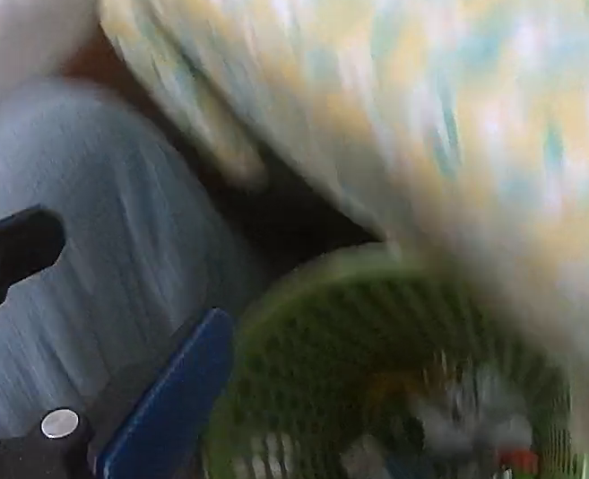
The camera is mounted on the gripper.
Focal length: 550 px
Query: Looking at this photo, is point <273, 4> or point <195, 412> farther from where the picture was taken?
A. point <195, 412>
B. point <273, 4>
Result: B.
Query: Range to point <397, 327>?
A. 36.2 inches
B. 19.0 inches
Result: B.
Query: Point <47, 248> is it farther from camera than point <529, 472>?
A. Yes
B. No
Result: B.
